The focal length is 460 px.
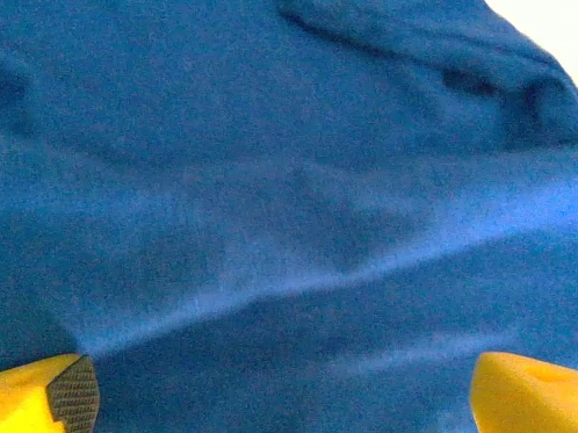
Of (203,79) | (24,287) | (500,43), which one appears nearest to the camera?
(24,287)

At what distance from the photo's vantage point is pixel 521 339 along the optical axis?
0.157m

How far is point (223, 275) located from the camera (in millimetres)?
110

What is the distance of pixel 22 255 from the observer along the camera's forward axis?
0.326 ft

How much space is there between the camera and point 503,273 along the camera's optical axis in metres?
0.155

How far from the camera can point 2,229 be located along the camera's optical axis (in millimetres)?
97

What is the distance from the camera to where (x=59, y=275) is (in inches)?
4.00

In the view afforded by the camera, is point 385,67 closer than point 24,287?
No

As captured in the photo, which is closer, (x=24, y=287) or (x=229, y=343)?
(x=24, y=287)

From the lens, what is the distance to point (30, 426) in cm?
7.2

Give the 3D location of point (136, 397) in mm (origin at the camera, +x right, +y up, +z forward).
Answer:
(-38, -45, 113)

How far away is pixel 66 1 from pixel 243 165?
0.193 ft

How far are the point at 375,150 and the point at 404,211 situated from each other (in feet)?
0.074

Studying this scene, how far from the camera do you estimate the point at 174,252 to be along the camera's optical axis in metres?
0.108

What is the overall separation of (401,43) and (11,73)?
0.106 meters

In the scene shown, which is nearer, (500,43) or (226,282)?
(226,282)

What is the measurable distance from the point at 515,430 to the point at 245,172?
3.16 inches

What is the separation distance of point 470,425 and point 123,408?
10.6 cm

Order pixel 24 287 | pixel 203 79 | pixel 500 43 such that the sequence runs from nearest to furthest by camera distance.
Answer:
pixel 24 287, pixel 203 79, pixel 500 43

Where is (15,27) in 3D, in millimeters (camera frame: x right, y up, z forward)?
(-64, 45, 104)

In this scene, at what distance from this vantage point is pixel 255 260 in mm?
113

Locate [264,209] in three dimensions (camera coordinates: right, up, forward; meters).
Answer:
(-0.006, 0.002, 0.117)

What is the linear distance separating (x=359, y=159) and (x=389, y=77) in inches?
1.10
